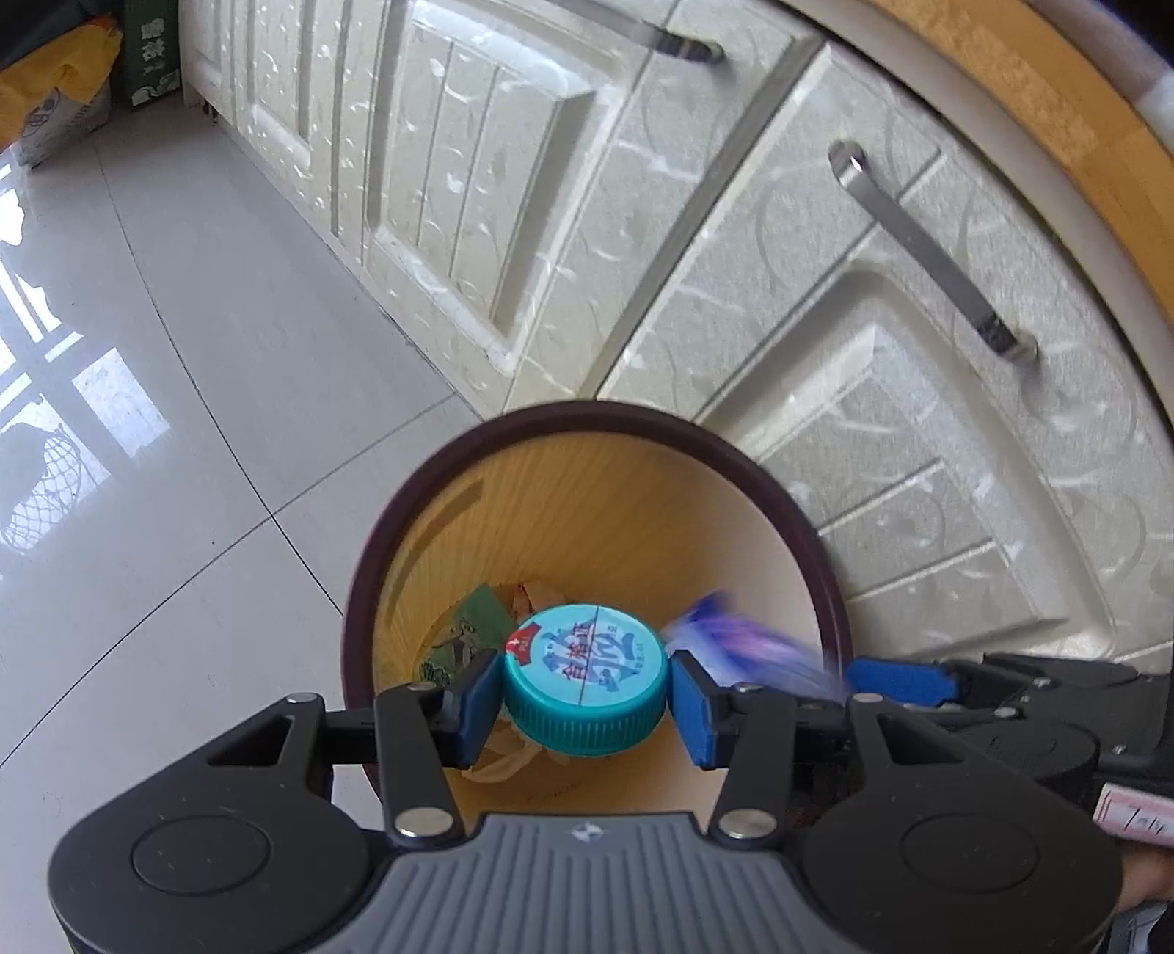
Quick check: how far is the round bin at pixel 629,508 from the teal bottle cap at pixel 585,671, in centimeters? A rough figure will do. 21 centimeters
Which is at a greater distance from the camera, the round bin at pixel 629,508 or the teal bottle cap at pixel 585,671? the round bin
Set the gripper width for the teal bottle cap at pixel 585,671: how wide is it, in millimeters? 41 millimeters
